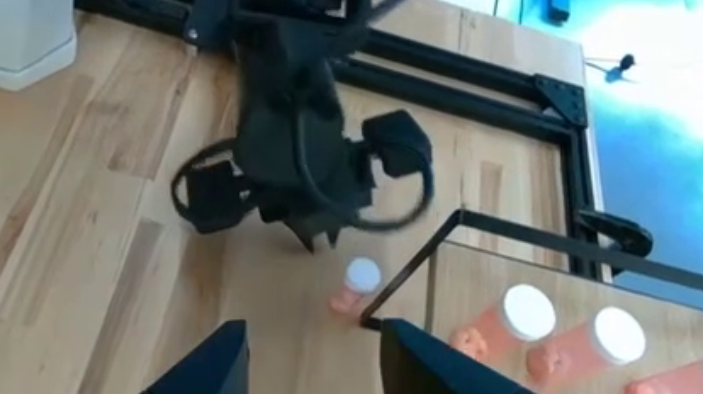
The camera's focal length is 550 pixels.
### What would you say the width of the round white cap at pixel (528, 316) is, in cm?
roughly 2.8 centimetres

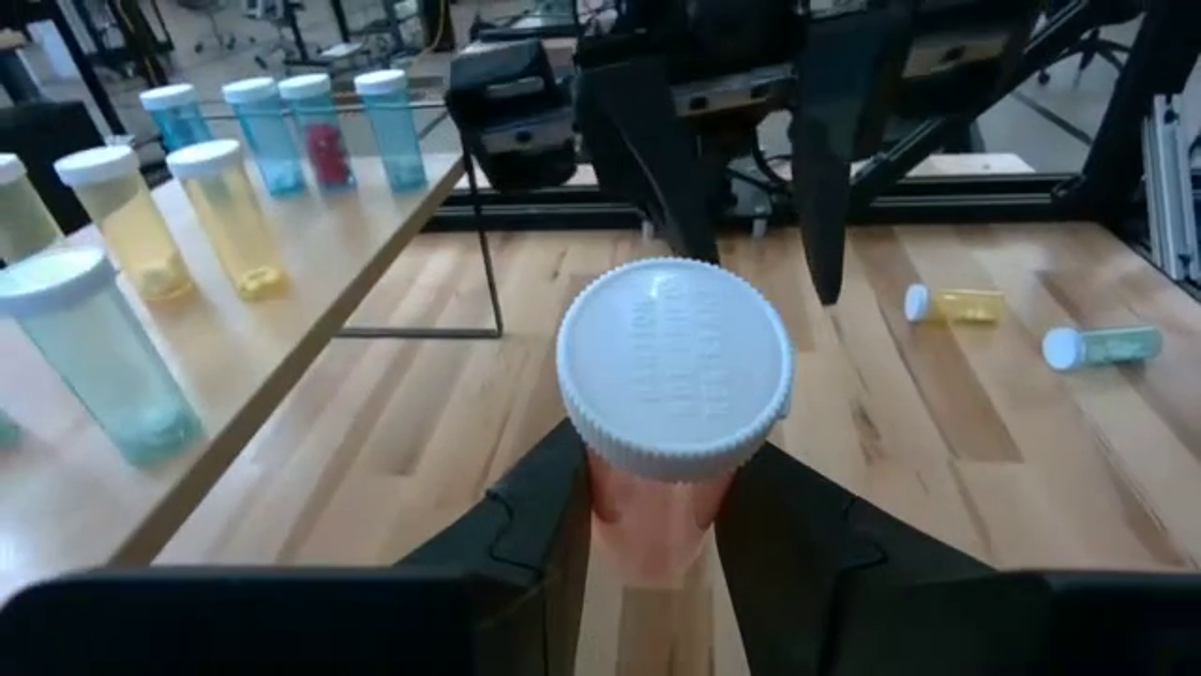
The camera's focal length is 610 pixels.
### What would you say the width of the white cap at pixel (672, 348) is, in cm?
roughly 2.6 centimetres

